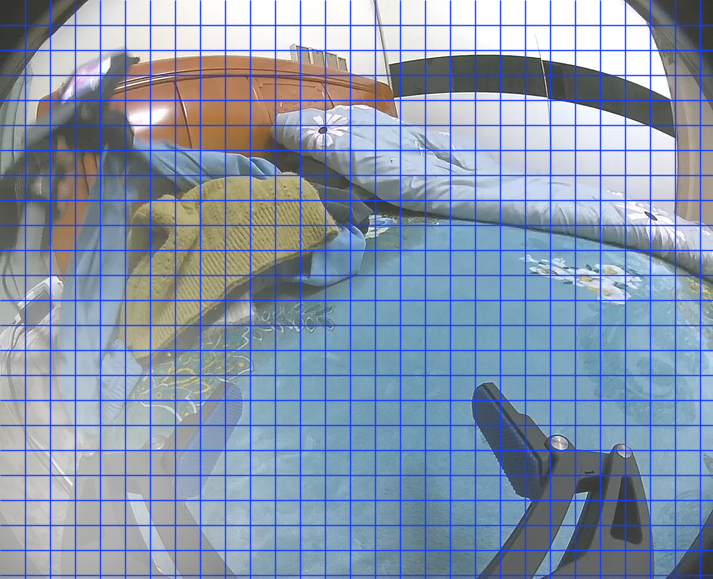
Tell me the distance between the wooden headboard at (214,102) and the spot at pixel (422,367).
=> 84.7 cm
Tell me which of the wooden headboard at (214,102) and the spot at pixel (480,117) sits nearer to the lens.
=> the wooden headboard at (214,102)
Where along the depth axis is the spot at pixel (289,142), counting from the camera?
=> 65.9 cm
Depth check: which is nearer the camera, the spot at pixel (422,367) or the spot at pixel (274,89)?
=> the spot at pixel (422,367)
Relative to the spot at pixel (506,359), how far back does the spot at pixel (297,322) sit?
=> 8.0 cm
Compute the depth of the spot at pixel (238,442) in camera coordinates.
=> 15.8 cm
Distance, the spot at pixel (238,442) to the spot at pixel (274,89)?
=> 101.5 cm
